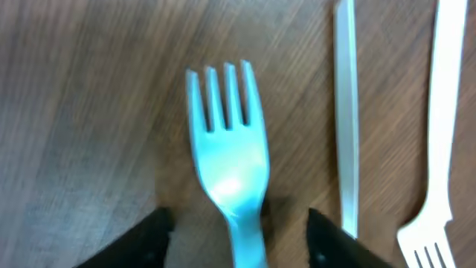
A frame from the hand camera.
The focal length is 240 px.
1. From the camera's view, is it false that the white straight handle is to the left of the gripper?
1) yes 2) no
1) yes
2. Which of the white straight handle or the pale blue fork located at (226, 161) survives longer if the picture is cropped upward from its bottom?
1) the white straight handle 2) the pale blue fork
1) the white straight handle
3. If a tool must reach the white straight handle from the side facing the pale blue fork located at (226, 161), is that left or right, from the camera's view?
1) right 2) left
2) left
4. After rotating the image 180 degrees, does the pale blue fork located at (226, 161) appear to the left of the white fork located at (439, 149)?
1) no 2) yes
1) no
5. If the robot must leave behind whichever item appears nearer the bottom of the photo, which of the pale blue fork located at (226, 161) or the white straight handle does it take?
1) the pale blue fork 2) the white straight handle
2) the white straight handle
